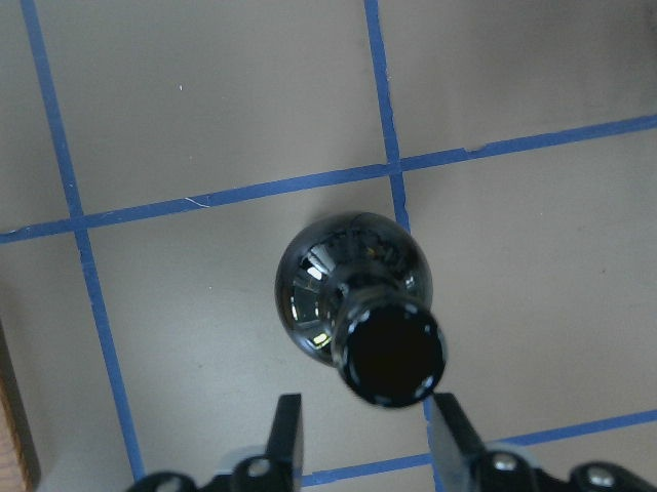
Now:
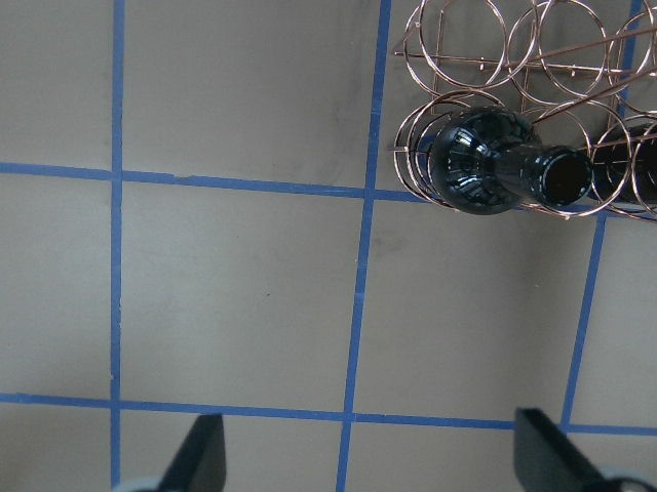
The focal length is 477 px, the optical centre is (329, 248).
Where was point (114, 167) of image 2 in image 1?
[390, 158]
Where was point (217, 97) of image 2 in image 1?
[503, 37]
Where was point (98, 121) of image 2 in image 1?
[362, 104]
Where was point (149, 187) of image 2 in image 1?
[437, 171]
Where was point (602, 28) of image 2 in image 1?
out of view
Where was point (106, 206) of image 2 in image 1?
[388, 208]
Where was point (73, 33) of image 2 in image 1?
[316, 0]
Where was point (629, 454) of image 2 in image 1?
out of view
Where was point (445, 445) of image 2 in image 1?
out of view
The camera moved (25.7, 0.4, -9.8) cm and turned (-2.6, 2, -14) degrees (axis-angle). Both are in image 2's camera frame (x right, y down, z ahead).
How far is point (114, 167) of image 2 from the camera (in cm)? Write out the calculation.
Same point in image 1: (390, 158)
Lens distortion: small
With the camera's turn undone = (390, 158) rotated by (2.6, -2, 14) degrees = (396, 152)
Shift in x = 396 - 114 = 282 px
Pixels from centre = 396 - 329 = 67 px
Depth = (focal length · move right - pixels from centre · move ahead) / shift = (477 · 25.7 - 67 · (-9.8)) / 282 = (12258.9 - (-656.6)) / 282 = 12915.5 / 282 = 45.8 cm
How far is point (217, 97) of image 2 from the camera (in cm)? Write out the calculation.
Same point in image 1: (503, 37)
Lens distortion: small
With the camera's turn undone = (503, 37) rotated by (2.6, -2, 14) degrees = (536, 61)
Shift in x = 536 - 217 = 319 px
Pixels from centre = 536 - 329 = 207 px
Depth = (focal length · move right - pixels from centre · move ahead) / shift = (477 · 25.7 - 207 · (-9.8)) / 319 = (12258.9 - (-2028.6)) / 319 = 14287.5 / 319 = 44.8 cm
